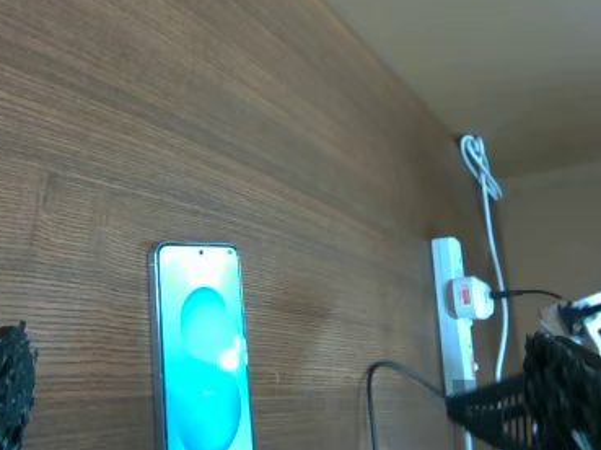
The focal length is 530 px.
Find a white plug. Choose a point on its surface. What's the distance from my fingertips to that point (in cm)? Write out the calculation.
Where the fingertips would meet: at (284, 358), depth: about 9.5 cm
White plug: at (471, 302), depth: about 62.4 cm
Ahead = object depth - fingertip depth = 62.4 - 9.5 = 52.9 cm
Right of the fingertips: about 21.7 cm
Down from the fingertips: about 12.2 cm
Distance = sqrt(ahead^2 + right^2 + down^2) = sqrt(52.9^2 + 21.7^2 + 12.2^2) = 58.5 cm
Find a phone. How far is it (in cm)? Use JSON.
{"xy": [199, 348], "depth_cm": 30.0}
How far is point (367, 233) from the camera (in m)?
0.53
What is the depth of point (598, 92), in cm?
76.2
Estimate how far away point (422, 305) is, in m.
0.61
